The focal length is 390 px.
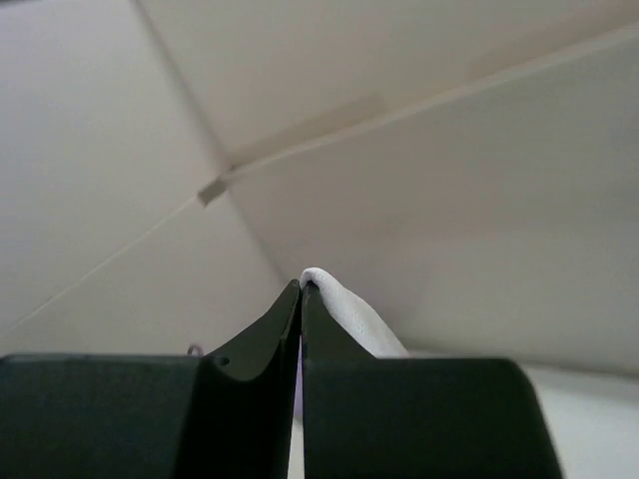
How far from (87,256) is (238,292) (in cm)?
35.2

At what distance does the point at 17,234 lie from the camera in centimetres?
67.1

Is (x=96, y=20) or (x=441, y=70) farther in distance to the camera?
(x=96, y=20)

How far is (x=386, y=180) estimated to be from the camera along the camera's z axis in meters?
0.662

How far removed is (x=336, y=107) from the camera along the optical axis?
0.641m

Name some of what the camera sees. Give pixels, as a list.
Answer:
- white t-shirt (344, 317)

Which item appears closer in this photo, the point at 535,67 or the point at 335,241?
the point at 535,67

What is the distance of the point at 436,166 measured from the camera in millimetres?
592

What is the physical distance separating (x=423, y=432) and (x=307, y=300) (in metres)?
0.093

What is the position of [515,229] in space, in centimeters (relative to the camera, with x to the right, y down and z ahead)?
(29.7, -2.5, 59.0)

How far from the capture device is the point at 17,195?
2.191 ft

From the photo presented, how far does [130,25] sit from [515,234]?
0.818 meters

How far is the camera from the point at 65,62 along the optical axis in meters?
0.704

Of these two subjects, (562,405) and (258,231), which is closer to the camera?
(562,405)

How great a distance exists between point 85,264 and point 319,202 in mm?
470

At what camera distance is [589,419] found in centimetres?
60.0

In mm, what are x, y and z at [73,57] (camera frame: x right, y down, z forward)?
(-454, -347, 711)

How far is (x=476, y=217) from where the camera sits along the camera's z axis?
2.017 feet
